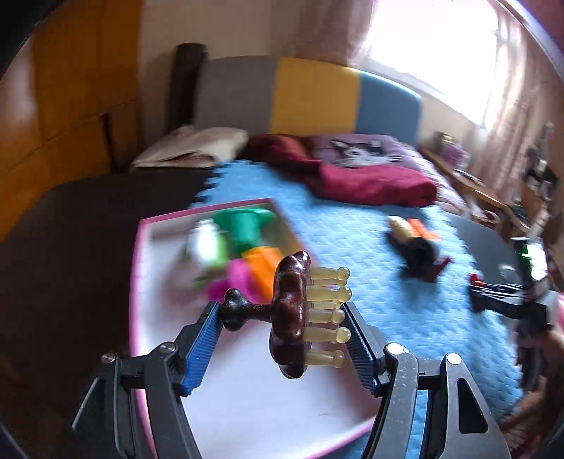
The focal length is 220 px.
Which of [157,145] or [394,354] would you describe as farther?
[157,145]

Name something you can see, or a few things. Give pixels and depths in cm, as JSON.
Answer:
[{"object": "tray", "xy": [247, 406], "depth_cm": 14.2}, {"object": "massager", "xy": [289, 314], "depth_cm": 8.3}]

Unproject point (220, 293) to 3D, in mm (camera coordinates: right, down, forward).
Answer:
(-54, 42, 187)

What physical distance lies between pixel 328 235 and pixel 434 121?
56.34 inches

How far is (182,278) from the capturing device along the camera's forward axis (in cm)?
19.3

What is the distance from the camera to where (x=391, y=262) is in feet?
0.950

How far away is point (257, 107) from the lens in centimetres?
81.2

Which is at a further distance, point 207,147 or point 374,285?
point 207,147

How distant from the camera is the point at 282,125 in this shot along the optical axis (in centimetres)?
85.7

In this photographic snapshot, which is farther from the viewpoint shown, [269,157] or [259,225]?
[269,157]

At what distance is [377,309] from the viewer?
0.754ft

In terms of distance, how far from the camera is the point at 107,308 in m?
0.191

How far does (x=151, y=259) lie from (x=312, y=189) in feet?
0.990

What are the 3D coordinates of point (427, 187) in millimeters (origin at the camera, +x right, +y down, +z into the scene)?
(319, -128, 377)

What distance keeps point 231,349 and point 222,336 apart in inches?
0.62

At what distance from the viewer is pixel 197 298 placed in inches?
8.34

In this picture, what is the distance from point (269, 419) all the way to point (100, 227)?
390mm

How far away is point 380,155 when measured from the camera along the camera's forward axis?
2.262 ft
